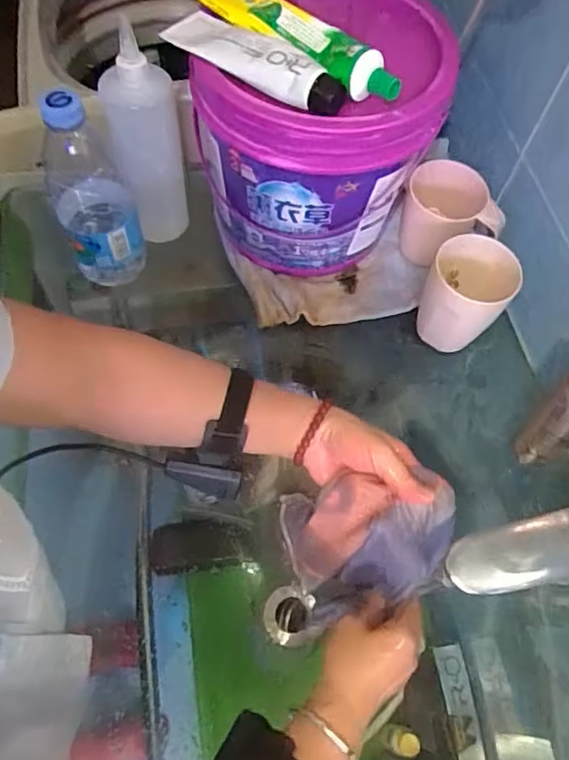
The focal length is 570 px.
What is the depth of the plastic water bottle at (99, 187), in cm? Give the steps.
Edges: (43, 96), (128, 283)
Actual size ≈ 18.7 cm
Size in the image = √((128 − 43)² + (283 − 96)²) = 205 px
Depth = focal length × actual size ÷ size in the image = 570 × 18.7 ÷ 205 = 52.0 cm
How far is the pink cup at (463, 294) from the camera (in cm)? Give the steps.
Edges: (501, 242), (425, 343)
Actual size ≈ 12.2 cm
Size in the image = √((501 − 425)² + (343 − 242)²) = 126 px
Depth = focal length × actual size ÷ size in the image = 570 × 12.2 ÷ 126 = 55.2 cm
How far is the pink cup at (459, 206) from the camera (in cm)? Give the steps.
Edges: (428, 161), (428, 266)
Actual size ≈ 10.9 cm
Size in the image = 266 − 161 = 105 px
Depth = focal length × actual size ÷ size in the image = 570 × 10.9 ÷ 105 = 59.2 cm
